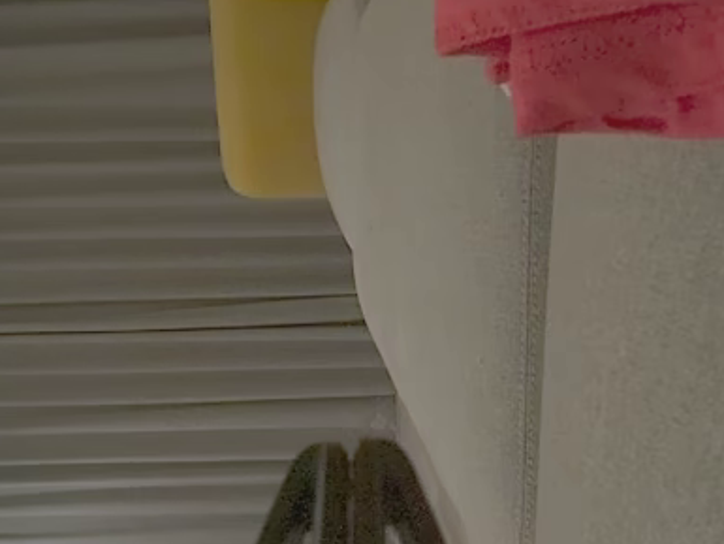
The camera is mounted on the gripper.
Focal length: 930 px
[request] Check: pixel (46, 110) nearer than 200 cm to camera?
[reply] no
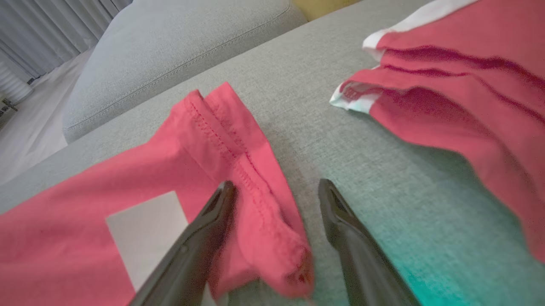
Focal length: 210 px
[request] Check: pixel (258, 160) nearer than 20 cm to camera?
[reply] yes
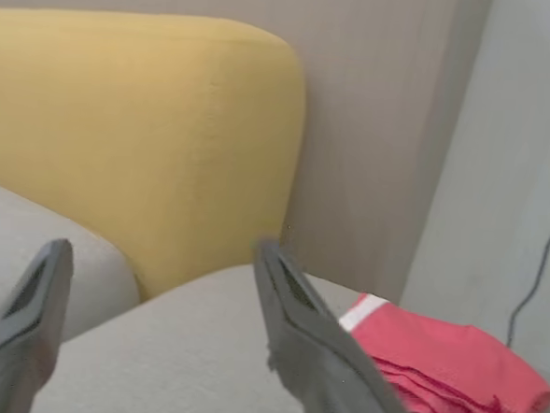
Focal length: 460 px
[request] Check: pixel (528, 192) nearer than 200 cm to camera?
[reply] yes
